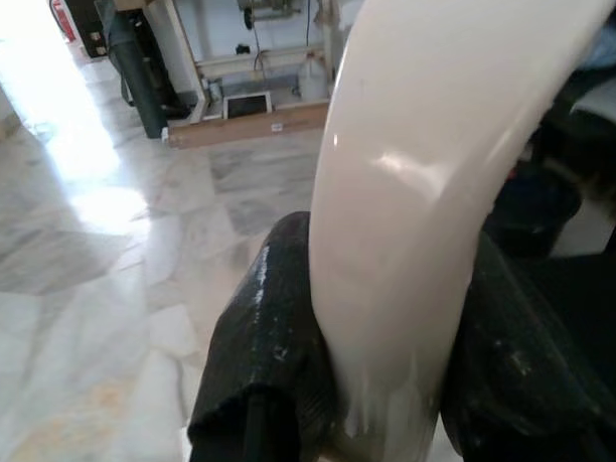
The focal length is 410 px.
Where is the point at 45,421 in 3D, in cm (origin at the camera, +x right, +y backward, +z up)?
(-59.4, -93.5, -43.1)

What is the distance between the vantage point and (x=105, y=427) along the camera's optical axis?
0.91 m

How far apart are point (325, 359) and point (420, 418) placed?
1.9 cm

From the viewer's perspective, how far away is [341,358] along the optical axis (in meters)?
0.06

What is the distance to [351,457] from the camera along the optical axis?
6.7 cm

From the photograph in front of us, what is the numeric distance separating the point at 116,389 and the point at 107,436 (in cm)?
11.0

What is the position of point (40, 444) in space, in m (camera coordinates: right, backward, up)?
(-0.580, -0.897, -0.463)

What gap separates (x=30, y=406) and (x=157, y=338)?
30.6cm

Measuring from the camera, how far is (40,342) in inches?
43.69

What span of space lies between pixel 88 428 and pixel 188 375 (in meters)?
0.23

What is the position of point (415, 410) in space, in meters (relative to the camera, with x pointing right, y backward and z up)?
(0.017, -0.065, -0.028)

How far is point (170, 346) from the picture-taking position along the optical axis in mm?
1048

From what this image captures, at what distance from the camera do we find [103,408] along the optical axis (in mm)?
941

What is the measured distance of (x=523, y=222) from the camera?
34.84 inches

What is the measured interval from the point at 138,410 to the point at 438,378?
1.02 m

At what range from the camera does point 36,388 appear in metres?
1.00

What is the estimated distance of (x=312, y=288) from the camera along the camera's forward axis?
0.206 ft
